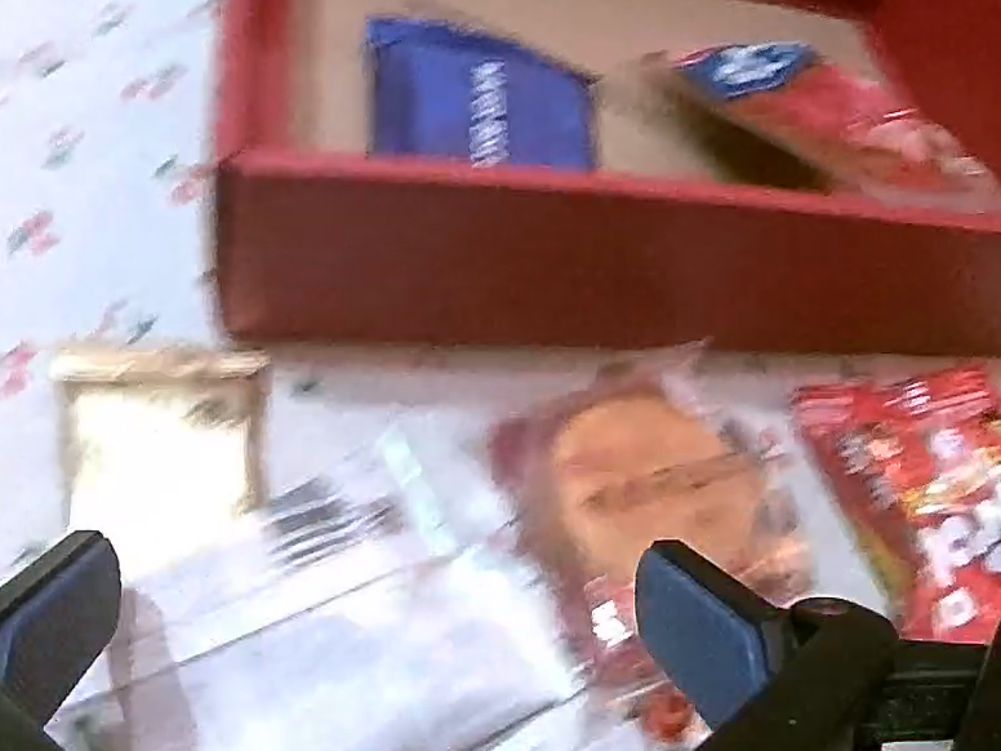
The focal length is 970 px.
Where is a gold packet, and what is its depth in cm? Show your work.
Pixel: (160, 425)
Edge pixels: (63, 460), (263, 458)
Span in the image = √((263 - 63)² + (460 - 458)²) = 200 px
Actual span ≈ 4.8 cm
Depth = focal length · actual span / span in the image = 970 · 4.8 / 200 = 23.3 cm
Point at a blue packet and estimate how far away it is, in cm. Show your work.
Pixel: (474, 102)
Edge pixels: (369, 85), (593, 103)
Span in the image = √((593 - 369)² + (103 - 85)²) = 225 px
Actual span ≈ 7.1 cm
Depth = focal length · actual span / span in the image = 970 · 7.1 / 225 = 30.6 cm
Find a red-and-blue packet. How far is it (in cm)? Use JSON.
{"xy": [839, 116], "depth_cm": 26.2}
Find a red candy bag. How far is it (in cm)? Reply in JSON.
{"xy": [942, 494], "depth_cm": 23.3}
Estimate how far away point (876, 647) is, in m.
0.088
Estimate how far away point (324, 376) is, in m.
0.247
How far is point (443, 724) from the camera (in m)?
0.170
